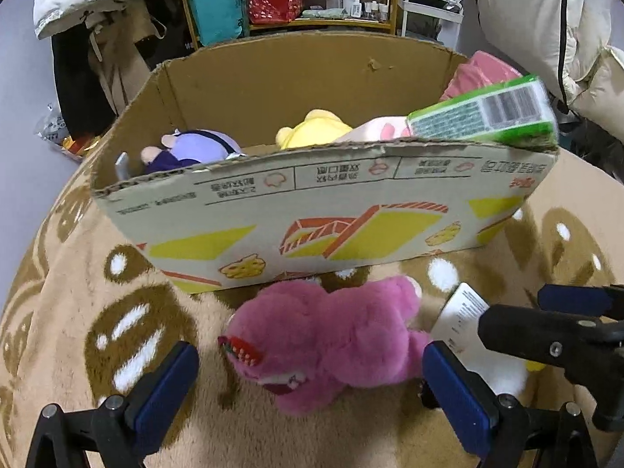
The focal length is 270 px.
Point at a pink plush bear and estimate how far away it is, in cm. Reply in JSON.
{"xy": [332, 344], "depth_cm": 12.2}
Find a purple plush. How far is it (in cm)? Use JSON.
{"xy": [195, 148], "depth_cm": 14.1}
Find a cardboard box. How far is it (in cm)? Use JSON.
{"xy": [324, 216], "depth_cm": 12.3}
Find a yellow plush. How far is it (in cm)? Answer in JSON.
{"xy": [314, 128], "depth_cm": 16.6}
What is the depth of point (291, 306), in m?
0.135
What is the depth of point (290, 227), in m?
0.126
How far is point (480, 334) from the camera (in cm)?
9.2
